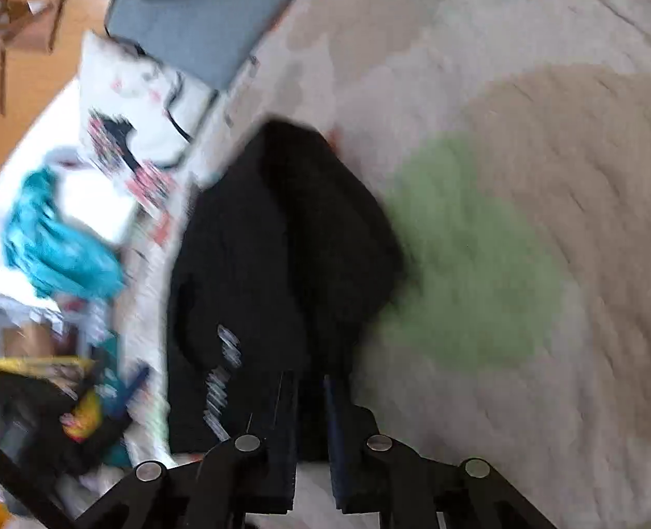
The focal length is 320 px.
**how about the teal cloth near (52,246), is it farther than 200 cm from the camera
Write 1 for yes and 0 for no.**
0

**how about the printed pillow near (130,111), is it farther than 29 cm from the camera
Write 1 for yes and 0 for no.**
1

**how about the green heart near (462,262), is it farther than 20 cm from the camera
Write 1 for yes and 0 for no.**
0

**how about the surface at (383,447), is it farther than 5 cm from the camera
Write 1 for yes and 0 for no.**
1

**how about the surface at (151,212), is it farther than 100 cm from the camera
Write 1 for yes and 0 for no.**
0

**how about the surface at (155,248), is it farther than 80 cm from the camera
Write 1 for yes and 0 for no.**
0

